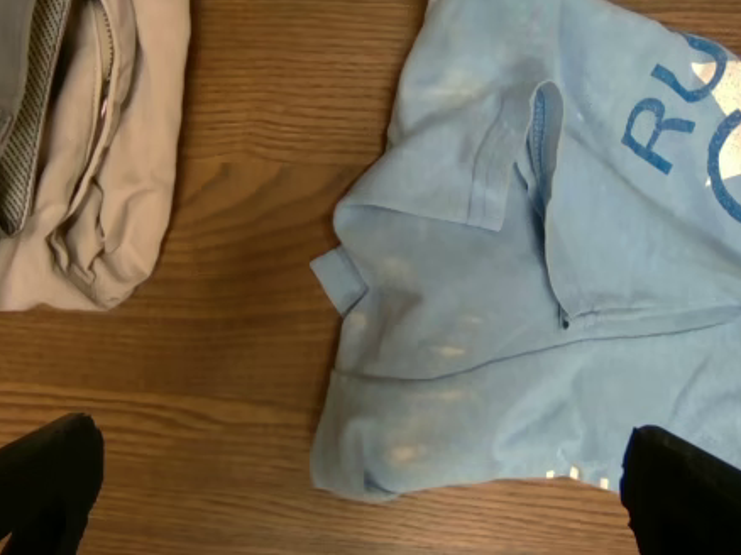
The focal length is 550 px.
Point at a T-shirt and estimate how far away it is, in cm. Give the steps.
Position in the image: (613, 268)
Edges: (605, 486), (624, 11)
Apparent size = √((624 − 605)² + (486 − 11)²) = 475 px
True size ≈ 22.3 cm
Depth = focal length × true size ÷ apparent size = 550 × 22.3 ÷ 475 = 25.8 cm
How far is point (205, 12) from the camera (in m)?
0.278
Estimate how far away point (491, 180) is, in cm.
24.3
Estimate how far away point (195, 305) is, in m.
0.285
